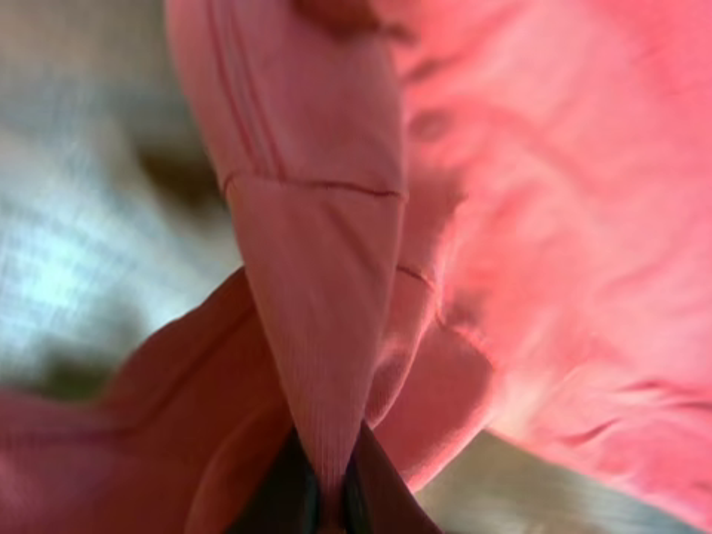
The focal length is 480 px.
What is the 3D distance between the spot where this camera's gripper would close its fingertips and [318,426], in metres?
0.01

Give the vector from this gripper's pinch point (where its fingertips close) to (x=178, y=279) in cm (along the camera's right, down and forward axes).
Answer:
(-8.0, -2.8, 13.5)

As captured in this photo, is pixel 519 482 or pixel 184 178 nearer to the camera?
pixel 184 178

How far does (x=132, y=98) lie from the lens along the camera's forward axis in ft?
0.66

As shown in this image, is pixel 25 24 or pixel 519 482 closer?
pixel 25 24

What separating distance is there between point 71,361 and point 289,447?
7.63 inches

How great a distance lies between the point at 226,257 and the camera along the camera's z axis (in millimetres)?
234

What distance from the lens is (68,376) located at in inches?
8.81

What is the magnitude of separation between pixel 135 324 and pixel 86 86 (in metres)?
0.11

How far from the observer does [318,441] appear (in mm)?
78

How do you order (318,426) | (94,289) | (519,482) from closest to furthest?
(318,426) → (94,289) → (519,482)

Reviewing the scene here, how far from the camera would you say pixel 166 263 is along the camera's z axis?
22.6 centimetres

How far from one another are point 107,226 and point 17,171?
0.135 feet

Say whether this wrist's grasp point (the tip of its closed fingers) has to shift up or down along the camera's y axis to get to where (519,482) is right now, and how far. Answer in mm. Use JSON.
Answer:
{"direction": "down", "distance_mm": 124}

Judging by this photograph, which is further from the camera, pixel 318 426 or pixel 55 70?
pixel 55 70

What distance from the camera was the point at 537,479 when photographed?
0.36 meters

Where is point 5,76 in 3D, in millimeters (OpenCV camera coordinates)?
(-140, -76, 183)

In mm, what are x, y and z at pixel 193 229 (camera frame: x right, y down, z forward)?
(-78, -18, 225)

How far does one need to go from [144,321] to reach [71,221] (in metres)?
0.06

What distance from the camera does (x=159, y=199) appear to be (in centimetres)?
21.6

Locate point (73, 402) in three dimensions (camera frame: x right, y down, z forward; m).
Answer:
(-0.139, 0.067, 0.228)

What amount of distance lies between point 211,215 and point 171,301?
47 millimetres

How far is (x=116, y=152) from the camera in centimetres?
20.5

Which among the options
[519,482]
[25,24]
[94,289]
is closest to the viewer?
[25,24]

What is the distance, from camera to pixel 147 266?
8.76 inches

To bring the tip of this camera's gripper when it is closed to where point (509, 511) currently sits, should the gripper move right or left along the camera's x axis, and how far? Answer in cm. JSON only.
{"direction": "right", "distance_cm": 12.0}

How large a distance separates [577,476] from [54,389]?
1.203ft
